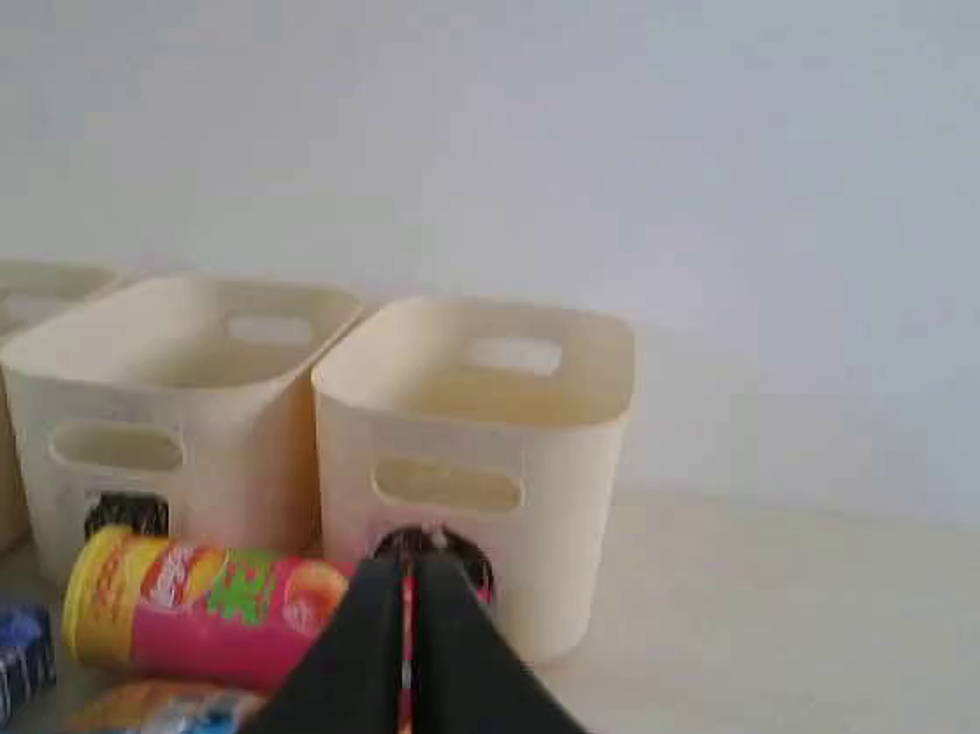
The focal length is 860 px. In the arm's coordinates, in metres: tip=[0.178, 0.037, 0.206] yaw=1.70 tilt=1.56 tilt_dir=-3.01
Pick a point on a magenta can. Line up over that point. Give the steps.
Magenta can: at (201, 606)
Going straight down, the gripper lands: below the image
Error right in the image ≈ -0.098 m
Error up in the image ≈ 0.261 m
Image right, in the arm's axes = (cos(yaw), sin(yaw)) = (cos(1.70), sin(1.70)) = (-0.129, 0.992)
Image up, in the arm's axes = (-sin(yaw), cos(yaw)) = (-0.992, -0.129)
Move = error right * image right + error up * image up = -0.098 * (-0.129, 0.992) + 0.261 * (-0.992, -0.129) = (-0.246, -0.131) m
Target = tip + move = (0.178, 0.037) + (-0.246, -0.131) = (-0.068, -0.094) m
Distance to move = sqrt((-0.246)^2 + (-0.131)^2) = 0.279 m
Lined up before moving (within 0.02 m)? 0.279 >= 0.02, so no
